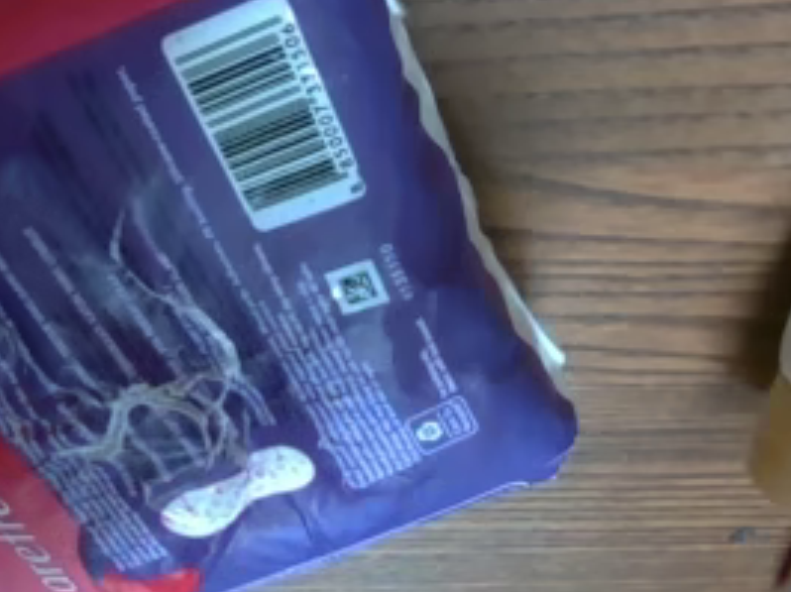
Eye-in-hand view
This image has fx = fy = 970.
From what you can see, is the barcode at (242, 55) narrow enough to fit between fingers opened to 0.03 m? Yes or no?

Yes

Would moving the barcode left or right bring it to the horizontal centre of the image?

right

